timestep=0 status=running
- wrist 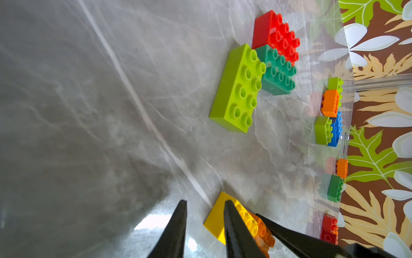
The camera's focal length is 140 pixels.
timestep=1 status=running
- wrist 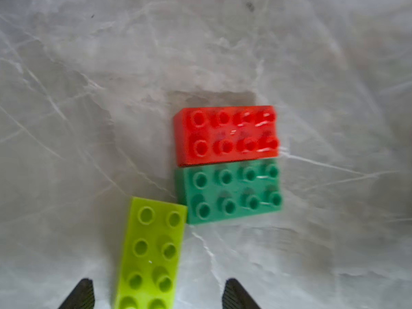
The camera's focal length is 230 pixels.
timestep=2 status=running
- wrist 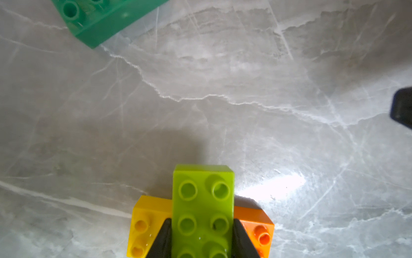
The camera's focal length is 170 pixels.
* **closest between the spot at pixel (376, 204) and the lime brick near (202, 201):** the lime brick near (202, 201)
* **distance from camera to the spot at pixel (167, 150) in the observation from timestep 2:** 12.3 cm
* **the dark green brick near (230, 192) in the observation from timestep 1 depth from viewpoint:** 14.8 cm
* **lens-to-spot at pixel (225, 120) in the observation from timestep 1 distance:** 14.9 cm
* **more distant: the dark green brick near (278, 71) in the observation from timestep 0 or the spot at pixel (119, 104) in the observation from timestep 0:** the dark green brick near (278, 71) in the observation from timestep 0
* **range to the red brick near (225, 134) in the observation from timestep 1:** 15.1 cm
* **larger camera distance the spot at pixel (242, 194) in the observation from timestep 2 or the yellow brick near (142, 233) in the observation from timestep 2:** the spot at pixel (242, 194) in the observation from timestep 2
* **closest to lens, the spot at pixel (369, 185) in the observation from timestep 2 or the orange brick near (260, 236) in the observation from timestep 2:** the orange brick near (260, 236) in the observation from timestep 2
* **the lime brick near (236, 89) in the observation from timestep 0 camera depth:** 11.4 cm
